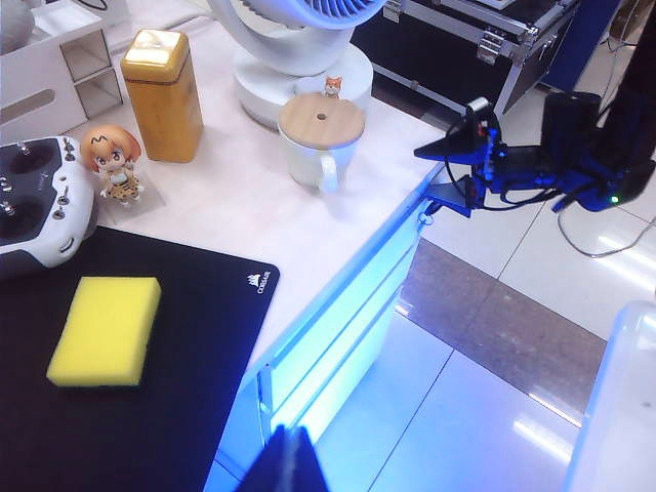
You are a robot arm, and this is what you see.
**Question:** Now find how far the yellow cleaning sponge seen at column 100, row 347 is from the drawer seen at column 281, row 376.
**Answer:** 20.8 cm

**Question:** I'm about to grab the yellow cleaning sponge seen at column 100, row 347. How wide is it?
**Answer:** 7.2 cm

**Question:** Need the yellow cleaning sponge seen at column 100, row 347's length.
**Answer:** 10.1 cm

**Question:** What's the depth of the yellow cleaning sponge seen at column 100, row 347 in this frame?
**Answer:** 40.1 cm

